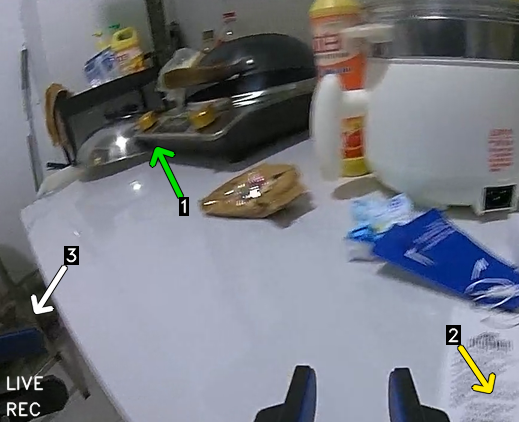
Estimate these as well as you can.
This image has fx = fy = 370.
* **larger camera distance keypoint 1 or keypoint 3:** keypoint 3
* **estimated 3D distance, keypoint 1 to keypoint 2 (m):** 0.713
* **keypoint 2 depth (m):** 0.139
